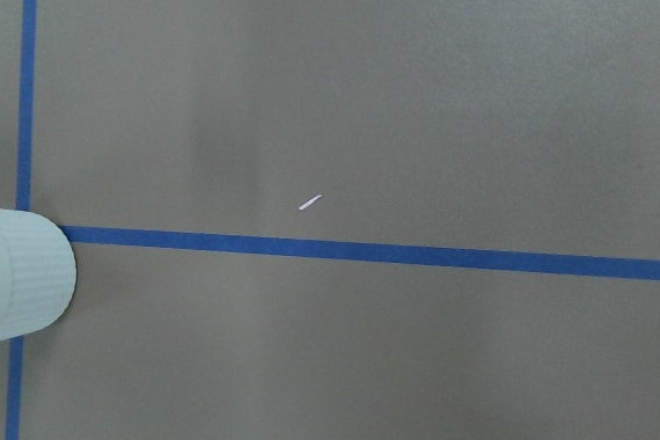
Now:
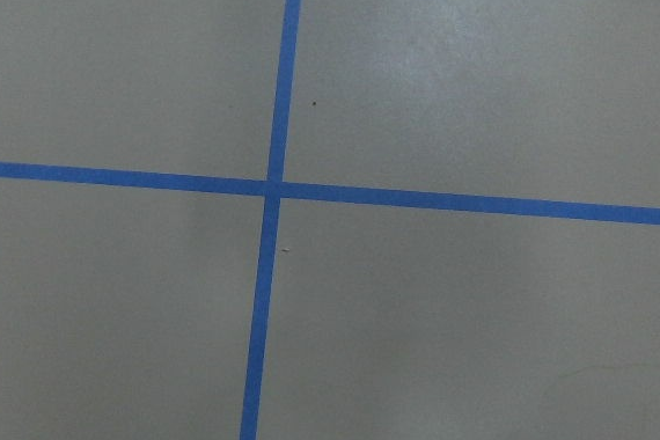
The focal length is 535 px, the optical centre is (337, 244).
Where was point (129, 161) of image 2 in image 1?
[506, 239]
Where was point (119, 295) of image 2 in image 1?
[503, 402]
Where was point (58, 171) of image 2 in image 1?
[417, 253]
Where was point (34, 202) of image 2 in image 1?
[389, 289]
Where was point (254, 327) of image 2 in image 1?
out of view
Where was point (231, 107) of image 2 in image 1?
[641, 168]
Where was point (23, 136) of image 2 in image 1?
[371, 210]
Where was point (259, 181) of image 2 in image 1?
out of view
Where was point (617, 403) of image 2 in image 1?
out of view
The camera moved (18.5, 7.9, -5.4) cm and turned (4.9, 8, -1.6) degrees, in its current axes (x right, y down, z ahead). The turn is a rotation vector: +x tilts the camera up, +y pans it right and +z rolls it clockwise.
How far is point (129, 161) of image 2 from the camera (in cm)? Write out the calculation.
In image 1: (506, 239)
Lens distortion: small
Corrected for the turn = (506, 239) rotated by (-4.9, -8, 1.6) degrees = (427, 288)
Shift in x = 427 - 129 = 298 px
Pixels from centre = 427 - 337 = 90 px
Depth = (focal length * move right - pixels from centre * move ahead) / shift = (535 * 18.5 - 90 * (-5.4)) / 298 = (9897.5 - (-486)) / 298 = 10383.5 / 298 = 34.8 cm
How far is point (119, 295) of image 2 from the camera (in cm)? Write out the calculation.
In image 1: (503, 402)
Lens distortion: small
Corrected for the turn = (503, 402) rotated by (-4.9, -8, 1.6) degrees = (423, 451)
Shift in x = 423 - 119 = 304 px
Pixels from centre = 423 - 337 = 86 px
Depth = (focal length * move right - pixels from centre * move ahead) / shift = (535 * 18.5 - 86 * (-5.4)) / 304 = (9897.5 - (-464.4)) / 304 = 10361.9 / 304 = 34.1 cm
